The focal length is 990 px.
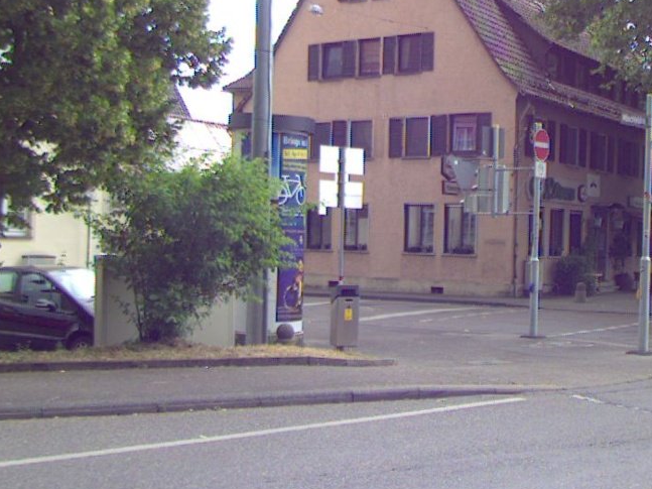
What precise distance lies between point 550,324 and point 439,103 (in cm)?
1400

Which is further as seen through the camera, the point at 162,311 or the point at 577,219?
the point at 577,219

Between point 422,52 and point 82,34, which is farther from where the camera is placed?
point 422,52

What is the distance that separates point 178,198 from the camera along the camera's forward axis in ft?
39.3

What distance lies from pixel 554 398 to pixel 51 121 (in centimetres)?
585

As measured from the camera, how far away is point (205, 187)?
1219 centimetres

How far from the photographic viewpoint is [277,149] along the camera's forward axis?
18.3 metres

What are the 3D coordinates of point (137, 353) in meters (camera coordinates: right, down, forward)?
(-2.08, 1.16, 11.23)

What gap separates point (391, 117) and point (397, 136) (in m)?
0.71

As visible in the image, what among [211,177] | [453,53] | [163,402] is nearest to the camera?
[163,402]

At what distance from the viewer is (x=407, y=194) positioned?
34.4 metres

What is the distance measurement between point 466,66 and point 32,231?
1509 cm

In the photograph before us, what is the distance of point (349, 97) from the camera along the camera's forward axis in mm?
35991

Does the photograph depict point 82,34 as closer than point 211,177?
Yes

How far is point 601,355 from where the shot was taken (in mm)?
14278

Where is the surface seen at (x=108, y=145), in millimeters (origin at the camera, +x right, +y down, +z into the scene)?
(-2526, -1112, 11909)

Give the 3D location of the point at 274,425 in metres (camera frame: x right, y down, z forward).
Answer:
(-0.43, 1.48, 8.49)

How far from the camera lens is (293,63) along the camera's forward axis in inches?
1482

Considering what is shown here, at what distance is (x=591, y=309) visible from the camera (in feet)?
82.9

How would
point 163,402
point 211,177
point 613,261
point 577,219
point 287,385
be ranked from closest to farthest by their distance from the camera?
point 163,402 < point 287,385 < point 211,177 < point 577,219 < point 613,261

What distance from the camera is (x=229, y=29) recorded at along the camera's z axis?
466 inches

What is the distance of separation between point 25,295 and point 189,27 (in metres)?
6.36

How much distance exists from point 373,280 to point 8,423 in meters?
27.3
